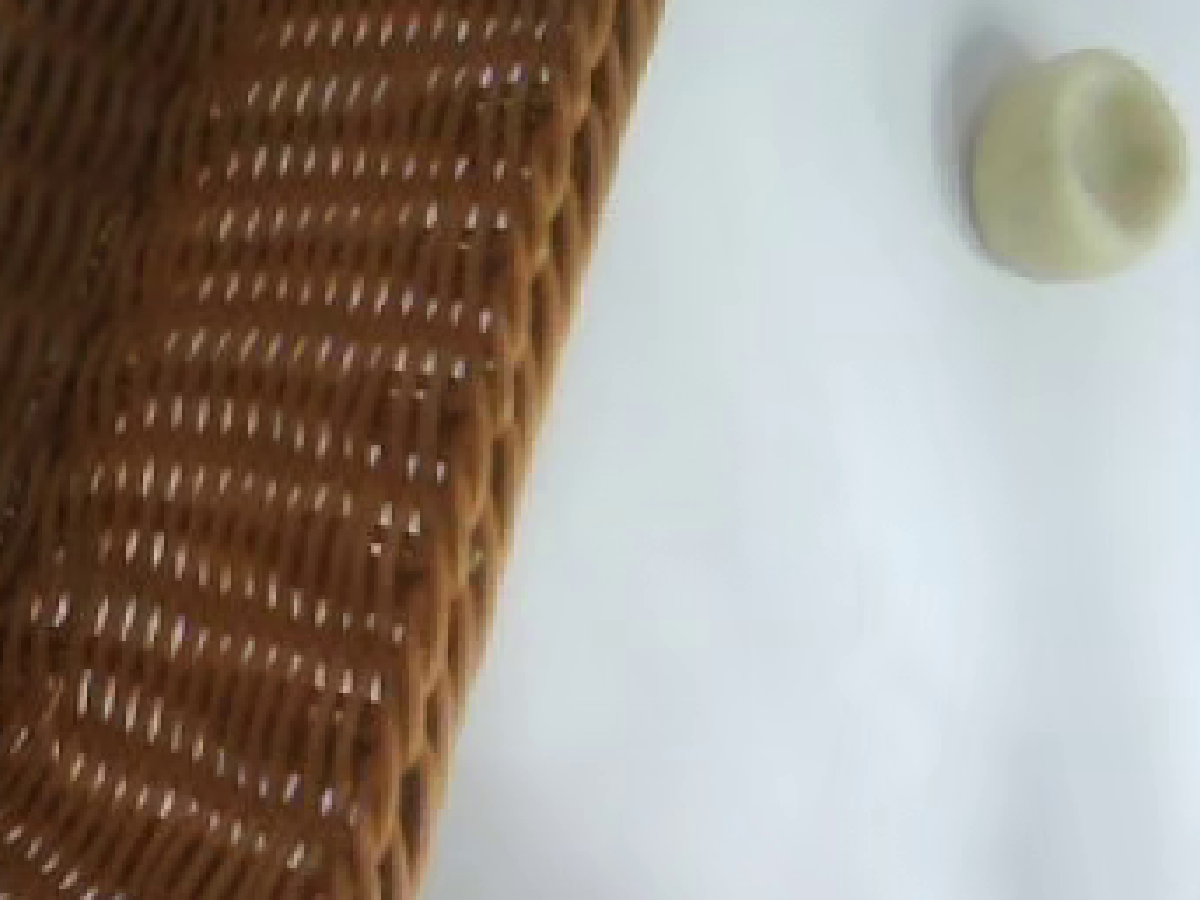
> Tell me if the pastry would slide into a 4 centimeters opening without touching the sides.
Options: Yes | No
No
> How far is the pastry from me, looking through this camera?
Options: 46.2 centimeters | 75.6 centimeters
46.2 centimeters
